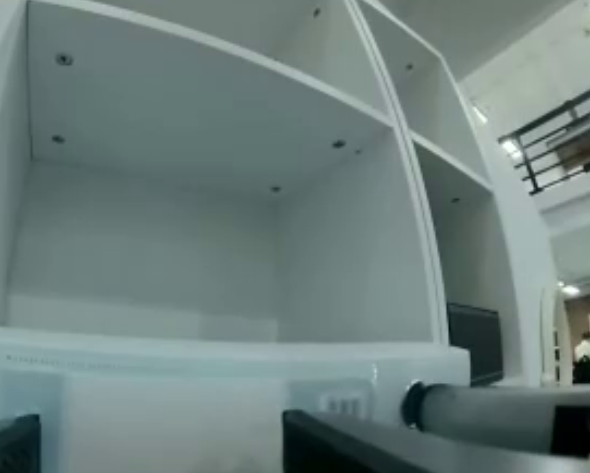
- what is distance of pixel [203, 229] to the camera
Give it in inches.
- That's 18.5 inches.
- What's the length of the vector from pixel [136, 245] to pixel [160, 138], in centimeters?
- My estimate is 14.6 centimeters.
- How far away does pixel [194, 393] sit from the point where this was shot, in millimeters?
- Pixel [194, 393] sits about 96 millimeters away.
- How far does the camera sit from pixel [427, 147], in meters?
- Somewhere near 0.449 meters.
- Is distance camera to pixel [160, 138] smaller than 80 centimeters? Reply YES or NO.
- YES
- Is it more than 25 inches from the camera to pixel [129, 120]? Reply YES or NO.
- NO
